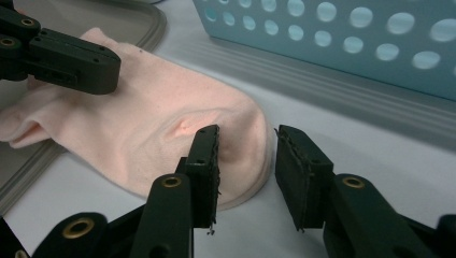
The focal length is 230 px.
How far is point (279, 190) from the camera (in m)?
0.106
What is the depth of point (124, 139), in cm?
12.4
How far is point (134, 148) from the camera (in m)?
0.113
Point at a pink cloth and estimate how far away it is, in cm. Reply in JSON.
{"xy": [128, 129], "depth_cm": 12.8}
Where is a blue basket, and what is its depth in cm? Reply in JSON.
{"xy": [384, 40], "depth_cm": 10.3}
